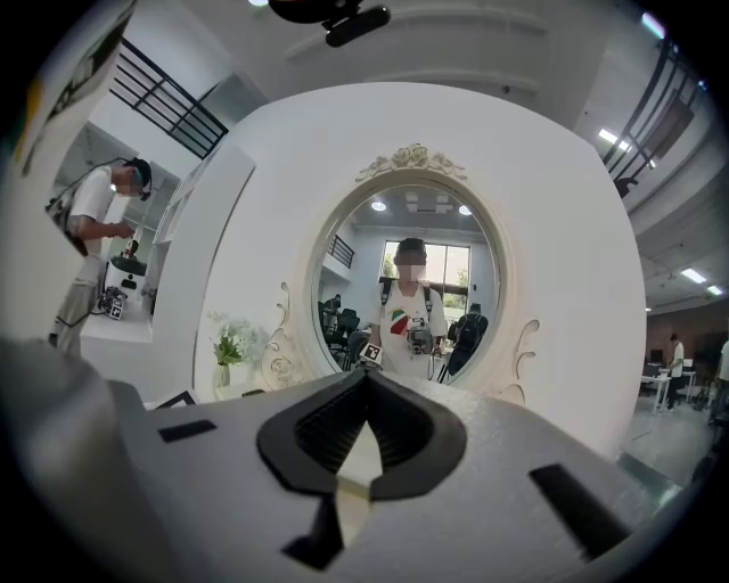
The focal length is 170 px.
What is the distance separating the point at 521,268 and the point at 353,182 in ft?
1.557

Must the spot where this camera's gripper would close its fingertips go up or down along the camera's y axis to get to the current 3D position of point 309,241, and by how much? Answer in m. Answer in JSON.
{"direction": "up", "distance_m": 0.178}

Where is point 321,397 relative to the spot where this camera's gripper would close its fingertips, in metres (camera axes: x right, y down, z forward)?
(-0.014, -0.001, -0.035)

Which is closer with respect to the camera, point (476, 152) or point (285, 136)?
point (476, 152)

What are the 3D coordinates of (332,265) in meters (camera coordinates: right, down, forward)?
(-0.095, -0.060, 0.467)

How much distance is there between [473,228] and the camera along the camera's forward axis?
377 mm

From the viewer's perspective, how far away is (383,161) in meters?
0.418

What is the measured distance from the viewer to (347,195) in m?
0.448

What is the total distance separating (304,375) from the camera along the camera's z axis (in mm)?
388

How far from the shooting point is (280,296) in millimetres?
453

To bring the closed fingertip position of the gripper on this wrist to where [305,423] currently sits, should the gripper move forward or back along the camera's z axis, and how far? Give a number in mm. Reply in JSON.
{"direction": "back", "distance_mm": 52}

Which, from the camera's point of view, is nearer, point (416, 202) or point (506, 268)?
point (506, 268)

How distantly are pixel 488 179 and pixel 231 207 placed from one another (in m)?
1.199

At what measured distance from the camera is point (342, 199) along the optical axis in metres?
0.449

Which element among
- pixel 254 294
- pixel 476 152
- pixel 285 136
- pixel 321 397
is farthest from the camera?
pixel 285 136

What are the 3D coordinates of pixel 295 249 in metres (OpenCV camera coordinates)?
(-0.215, -0.114, 0.493)

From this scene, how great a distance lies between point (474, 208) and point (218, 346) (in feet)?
2.518

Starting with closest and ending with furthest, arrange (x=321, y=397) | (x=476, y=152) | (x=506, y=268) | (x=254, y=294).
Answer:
(x=321, y=397) → (x=506, y=268) → (x=476, y=152) → (x=254, y=294)

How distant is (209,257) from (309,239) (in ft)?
2.446

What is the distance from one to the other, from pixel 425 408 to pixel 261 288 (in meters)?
0.591

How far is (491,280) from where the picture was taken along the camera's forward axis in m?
0.333

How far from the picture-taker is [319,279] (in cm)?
45.6

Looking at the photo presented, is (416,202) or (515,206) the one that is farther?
(416,202)

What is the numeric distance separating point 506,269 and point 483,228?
0.126 m

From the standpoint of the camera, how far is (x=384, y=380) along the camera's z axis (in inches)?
3.60

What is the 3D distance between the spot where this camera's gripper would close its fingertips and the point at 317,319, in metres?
0.349

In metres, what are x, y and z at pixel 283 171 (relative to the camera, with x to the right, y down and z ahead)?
(-0.392, -0.547, 0.672)
